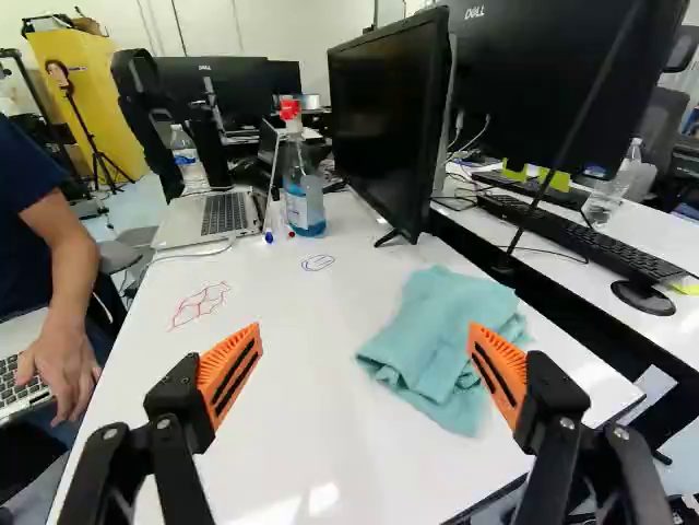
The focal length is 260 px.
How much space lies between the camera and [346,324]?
383 millimetres

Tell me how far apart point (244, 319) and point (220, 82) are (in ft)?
5.456

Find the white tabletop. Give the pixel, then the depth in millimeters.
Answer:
(294, 383), 306 millimeters

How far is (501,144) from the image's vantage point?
2.154 feet

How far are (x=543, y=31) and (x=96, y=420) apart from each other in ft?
3.069

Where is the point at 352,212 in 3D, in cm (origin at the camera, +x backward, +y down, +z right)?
(-73.1, -16.8, -2.1)

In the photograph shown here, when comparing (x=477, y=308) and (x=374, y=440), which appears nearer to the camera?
(x=374, y=440)

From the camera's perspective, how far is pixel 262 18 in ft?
11.057

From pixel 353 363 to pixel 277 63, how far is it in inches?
144.94

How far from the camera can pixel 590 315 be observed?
0.417 meters

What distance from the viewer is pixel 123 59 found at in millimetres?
905

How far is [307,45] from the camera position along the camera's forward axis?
3647mm

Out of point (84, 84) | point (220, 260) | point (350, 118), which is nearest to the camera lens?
point (220, 260)

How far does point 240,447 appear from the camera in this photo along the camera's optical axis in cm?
25.0

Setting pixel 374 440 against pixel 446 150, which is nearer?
pixel 374 440

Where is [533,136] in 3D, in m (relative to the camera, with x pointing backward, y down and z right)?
(-0.579, -0.306, 0.390)

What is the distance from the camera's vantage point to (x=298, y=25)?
3506mm

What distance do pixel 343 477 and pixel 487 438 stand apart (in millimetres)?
145
